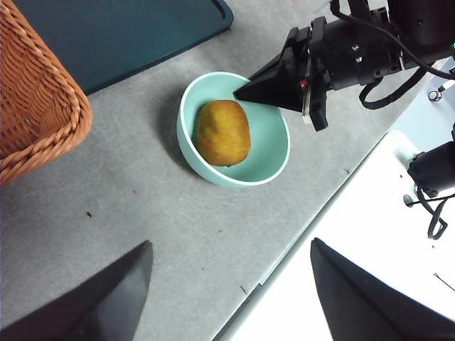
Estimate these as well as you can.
Query: quick one: wrist camera frame, up or down for the fingers to point at the flat dark teal tray @ (x=113, y=35)
Result: up
Query: In this wrist-cam shot, is the brownish-orange fruit @ (x=223, y=133) on the left or the right side of the fingers?
Result: left
Query: how far is the hand from the wicker basket @ (x=35, y=100) at the finger tips
A rough figure will do. Say it as you would aloud.
Result: twenty-three centimetres
Query: How far left/right must the TCP travel to sit in line with the flat dark teal tray @ (x=113, y=35)? A rough figure will do. Say it as you would aloud.
Result: thirteen centimetres left
Query: Along the approach axis, how far is the flat dark teal tray @ (x=113, y=35) ahead of the jaws? A rough figure will do. Say it as you would aloud.
Result: twenty-seven centimetres
Query: Please report the left/right offset of the mint-teal bowl @ (x=274, y=152) from the gripper. A rough figure will do. Say it as you would aloud.
Result: four centimetres right
